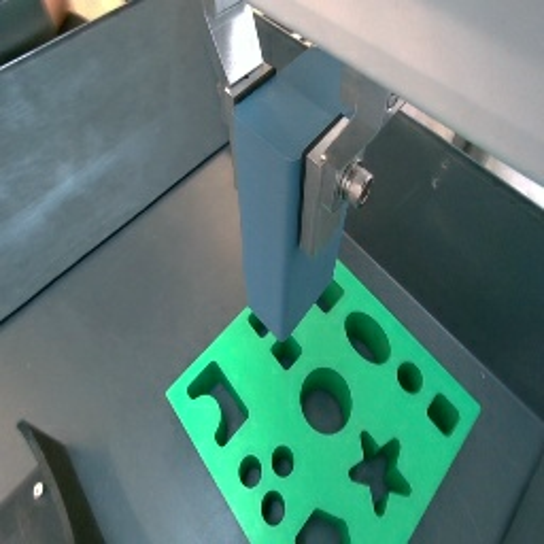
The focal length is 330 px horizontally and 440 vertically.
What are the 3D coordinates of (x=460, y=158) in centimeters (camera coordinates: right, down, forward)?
(19.8, -8.7, 33.6)

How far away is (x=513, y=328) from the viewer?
1.166 feet

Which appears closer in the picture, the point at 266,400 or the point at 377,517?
the point at 377,517

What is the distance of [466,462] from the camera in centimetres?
35.3

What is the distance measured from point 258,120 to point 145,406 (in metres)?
0.345

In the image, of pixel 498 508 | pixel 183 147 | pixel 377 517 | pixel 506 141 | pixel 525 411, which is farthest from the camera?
pixel 183 147

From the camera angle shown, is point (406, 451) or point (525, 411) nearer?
point (406, 451)

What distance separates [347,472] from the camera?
308mm

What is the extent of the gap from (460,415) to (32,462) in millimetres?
457

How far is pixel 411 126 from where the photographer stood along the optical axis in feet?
1.204

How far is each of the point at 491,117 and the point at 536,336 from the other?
374mm

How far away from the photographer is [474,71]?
0.061 m

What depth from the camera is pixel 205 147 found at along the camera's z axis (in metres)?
0.581

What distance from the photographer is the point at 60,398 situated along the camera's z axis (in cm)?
39.6

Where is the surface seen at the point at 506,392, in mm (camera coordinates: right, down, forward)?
(281, 106, 383)

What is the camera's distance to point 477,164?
0.326 metres

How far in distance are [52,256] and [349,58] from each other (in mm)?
502

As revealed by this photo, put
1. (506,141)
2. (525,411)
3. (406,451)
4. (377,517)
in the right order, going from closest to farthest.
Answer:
(506,141)
(377,517)
(406,451)
(525,411)

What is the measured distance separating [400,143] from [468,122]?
0.353 metres

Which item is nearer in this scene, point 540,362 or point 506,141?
point 506,141

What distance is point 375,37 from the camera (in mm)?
71

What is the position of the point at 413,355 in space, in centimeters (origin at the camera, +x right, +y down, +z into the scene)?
(15.8, 6.8, 35.4)

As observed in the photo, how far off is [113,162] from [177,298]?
183 millimetres
